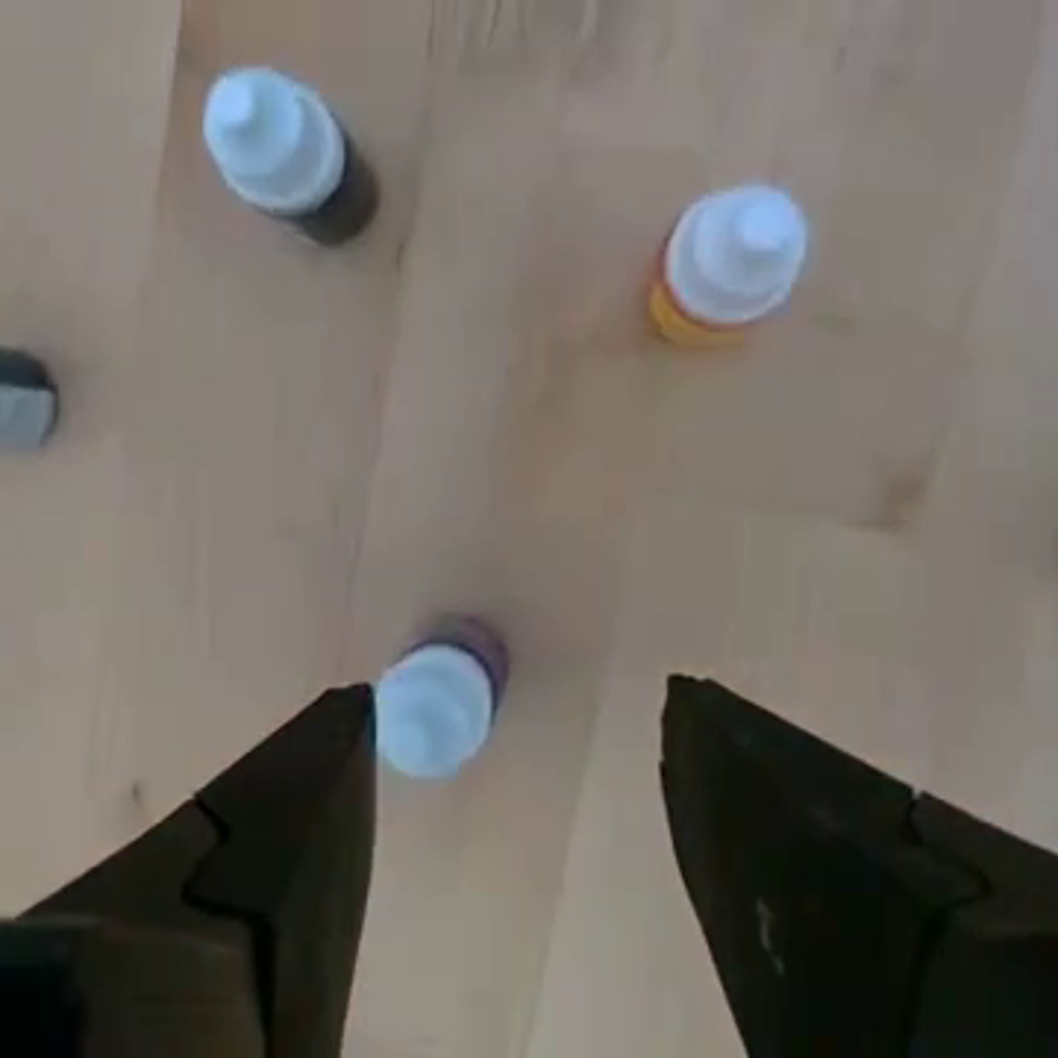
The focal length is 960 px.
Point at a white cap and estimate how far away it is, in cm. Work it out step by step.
Location: (274, 133)
Edges: (216, 83), (328, 195)
Apparent size = √((328 − 216)² + (195 − 83)²) = 158 px
Real size ≈ 2.3 cm
Distance from the camera = focal length × real size ÷ apparent size = 960 × 2.3 ÷ 158 = 14.0 cm
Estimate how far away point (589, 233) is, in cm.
15.7
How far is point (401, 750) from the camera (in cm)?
13.4
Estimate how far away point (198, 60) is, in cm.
16.2
